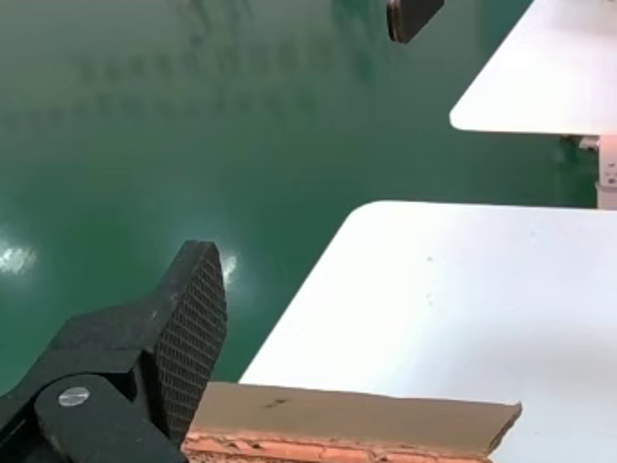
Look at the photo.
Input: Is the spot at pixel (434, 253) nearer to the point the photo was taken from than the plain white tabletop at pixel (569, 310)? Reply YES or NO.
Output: NO.
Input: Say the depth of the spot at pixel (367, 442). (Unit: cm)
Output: Approx. 39.9cm.
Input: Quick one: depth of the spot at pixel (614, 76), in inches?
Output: Approx. 47.7in.
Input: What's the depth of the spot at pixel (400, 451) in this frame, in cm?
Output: Approx. 38.9cm.
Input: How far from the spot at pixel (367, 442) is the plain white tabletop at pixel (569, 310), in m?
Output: Approx. 0.480m.
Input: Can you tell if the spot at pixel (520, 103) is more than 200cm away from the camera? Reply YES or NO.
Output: NO.
